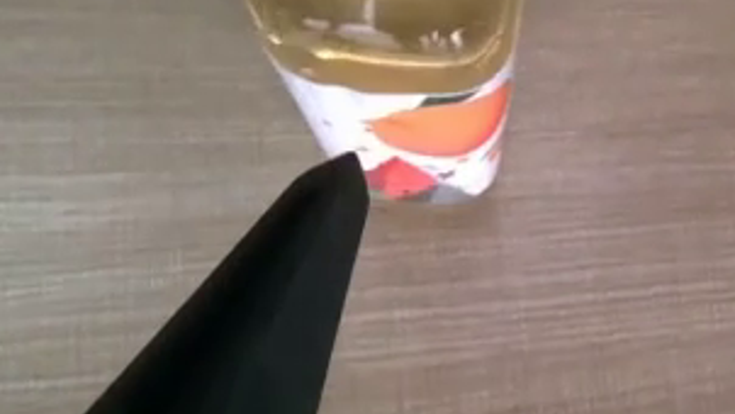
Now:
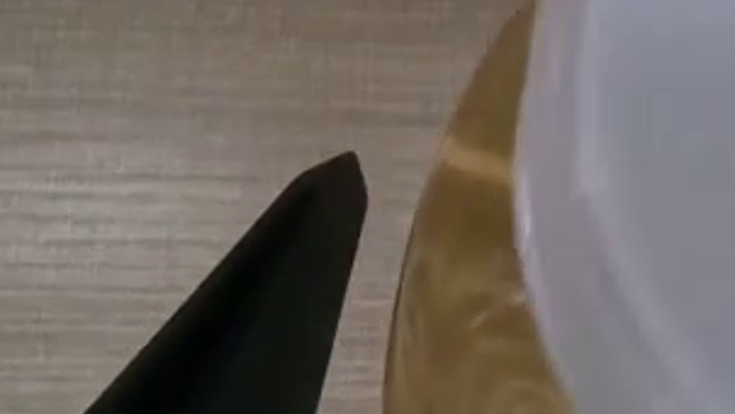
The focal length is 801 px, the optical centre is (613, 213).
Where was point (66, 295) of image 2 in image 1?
[22, 80]
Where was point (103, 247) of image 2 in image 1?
[45, 49]
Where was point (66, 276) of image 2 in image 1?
[21, 68]
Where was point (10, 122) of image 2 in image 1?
out of view
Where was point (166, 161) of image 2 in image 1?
out of view
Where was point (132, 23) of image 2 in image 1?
out of view
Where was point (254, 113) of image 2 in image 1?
out of view
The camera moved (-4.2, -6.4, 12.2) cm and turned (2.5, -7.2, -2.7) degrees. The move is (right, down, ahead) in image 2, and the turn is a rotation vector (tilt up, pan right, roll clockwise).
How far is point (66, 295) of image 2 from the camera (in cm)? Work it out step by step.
Same point in image 1: (22, 80)
Lens distortion: small
Corrected for the turn = (22, 80) rotated by (-2.5, 7.2, 2.7) degrees = (173, 101)
Parallax in y = 101 - 295 = -194 px
Pixels from centre = 101 - 213 = -112 px
Depth = (focal length * move down - pixels from centre * move ahead) / parallax = (801 * (-6.4) - (-112) * 12.2) / (-194) = (-5126.4 - (-1366.4)) / (-194) = -3760 / (-194) = 19.4 cm
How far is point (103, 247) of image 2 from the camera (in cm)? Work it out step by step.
Same point in image 1: (45, 49)
Lens distortion: small
Corrected for the turn = (45, 49) rotated by (-2.5, 7.2, 2.7) degrees = (195, 74)
Parallax in y = 74 - 247 = -173 px
Pixels from centre = 74 - 213 = -139 px
Depth = (focal length * move down - pixels from centre * move ahead) / parallax = (801 * (-6.4) - (-139) * 12.2) / (-173) = (-5126.4 - (-1695.8)) / (-173) = -3430.6 / (-173) = 19.8 cm
